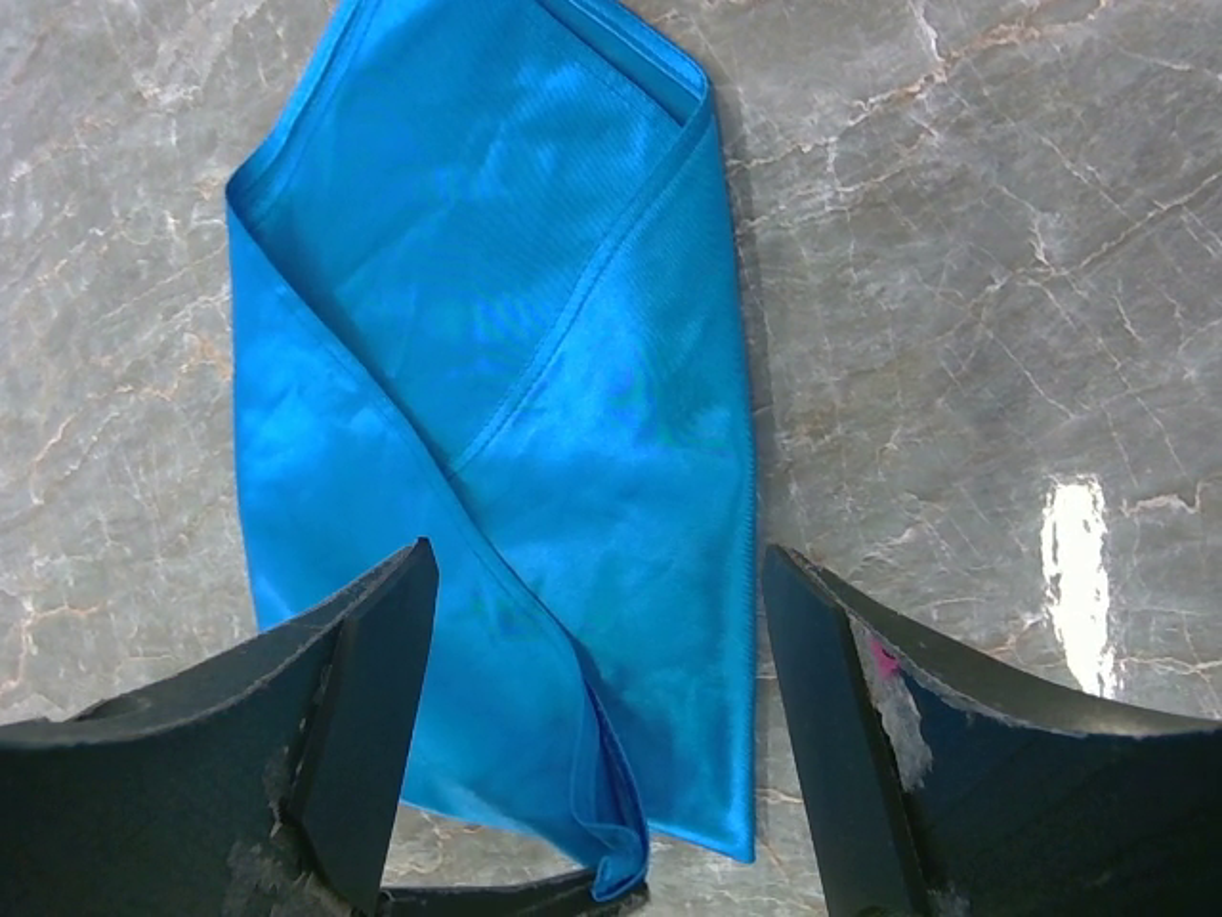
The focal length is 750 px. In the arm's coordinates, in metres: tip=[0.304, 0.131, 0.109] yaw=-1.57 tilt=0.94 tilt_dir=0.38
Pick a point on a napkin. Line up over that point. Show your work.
Napkin: at (516, 287)
Spot straight below the gripper: (733, 523)
Offset right in the image ≈ -0.081 m
Offset up in the image ≈ 0.081 m
Image right, in the arm's axes = (cos(yaw), sin(yaw)) = (cos(-1.57), sin(-1.57)) = (0.001, -1.000)
Image up, in the arm's axes = (-sin(yaw), cos(yaw)) = (1.000, 0.001)
Move = offset right * image right + offset up * image up = -0.081 * (0.001, -1.000) + 0.081 * (1.000, 0.001) = (0.081, 0.081) m
New position = tip + move = (0.304, 0.131) + (0.081, 0.081) = (0.385, 0.212) m
Length of the move = sqrt(0.081^2 + 0.081^2) = 0.115 m
Lined up to begin with (within 0.02 m)? 0.115 >= 0.02, so no
